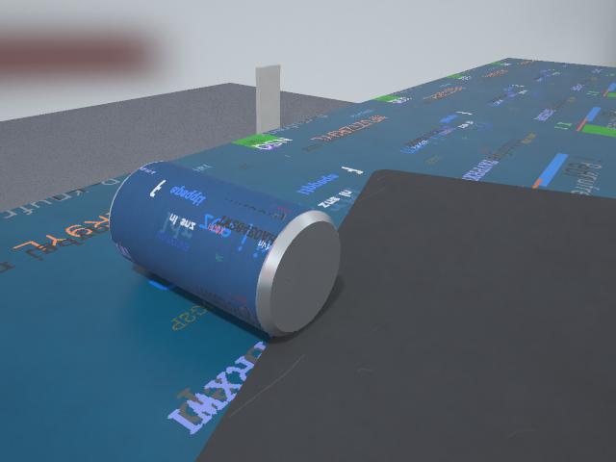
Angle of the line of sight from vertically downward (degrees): 64
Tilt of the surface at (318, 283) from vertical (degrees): 0
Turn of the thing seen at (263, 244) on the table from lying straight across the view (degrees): 37
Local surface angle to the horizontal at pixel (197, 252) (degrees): 71
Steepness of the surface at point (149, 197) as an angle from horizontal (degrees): 42
